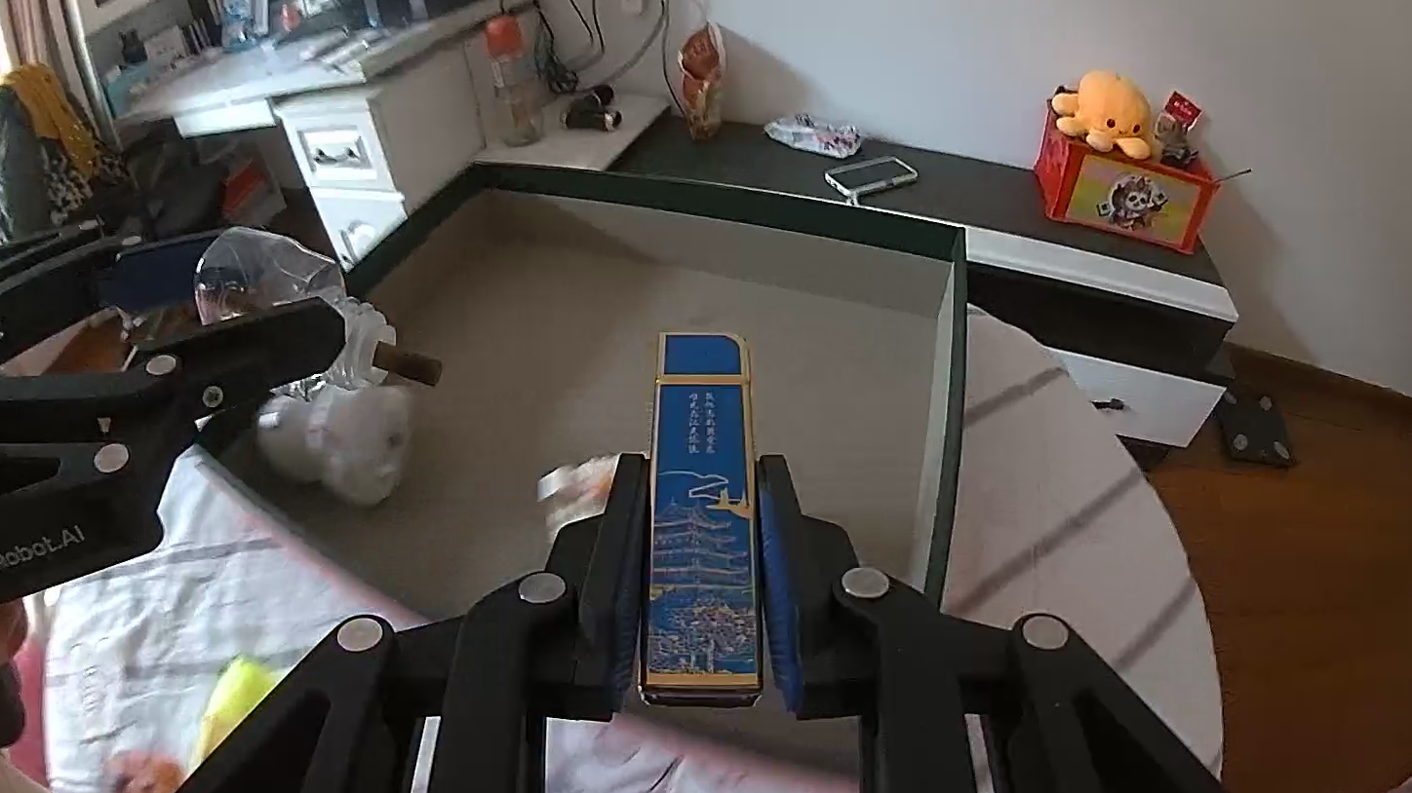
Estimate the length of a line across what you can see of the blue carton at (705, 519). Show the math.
Real size ≈ 1.8 cm
Edge pixels: (650, 519), (756, 519)
Apparent size = 756 - 650 = 106 px
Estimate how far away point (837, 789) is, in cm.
11.1
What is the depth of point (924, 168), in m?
1.07
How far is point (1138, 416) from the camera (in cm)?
90.7
